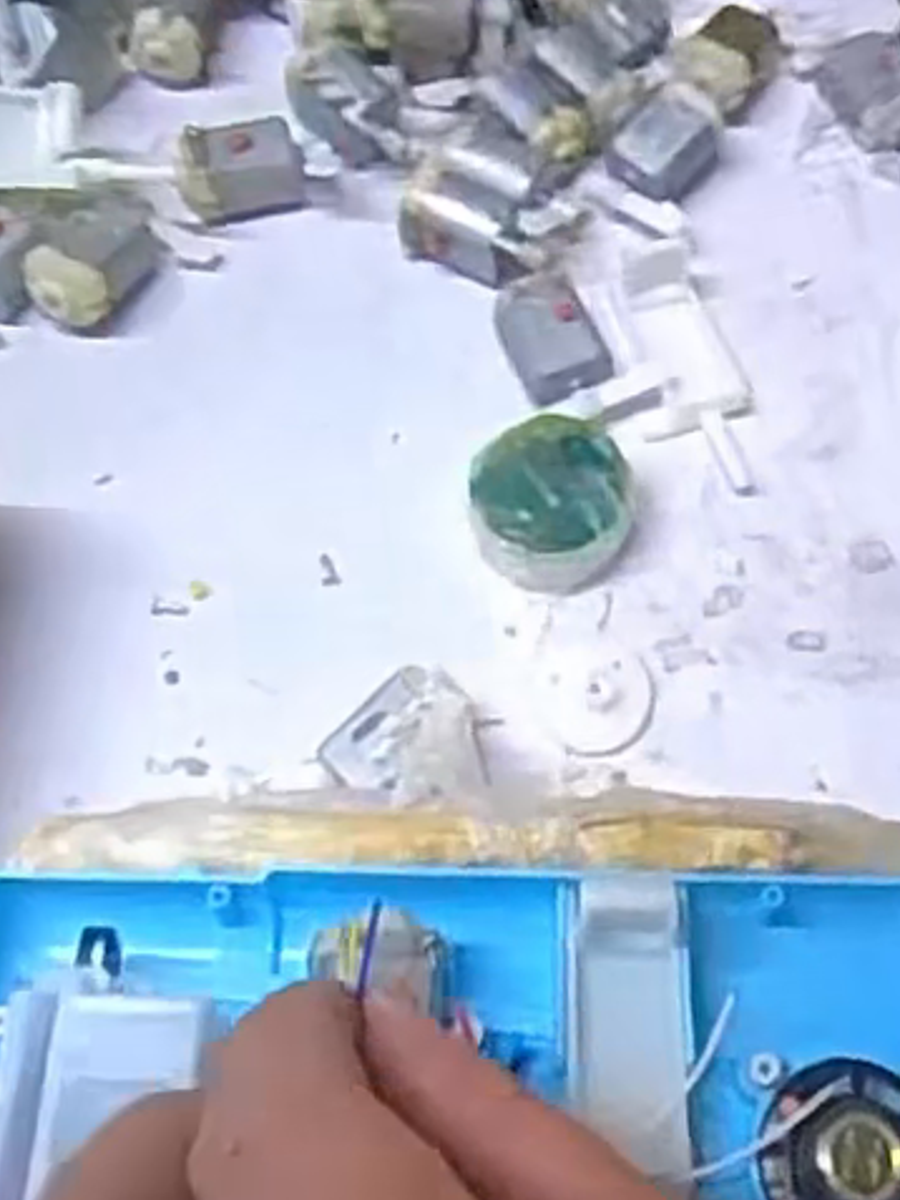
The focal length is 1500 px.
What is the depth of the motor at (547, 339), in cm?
32.4
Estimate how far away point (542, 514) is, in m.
0.299
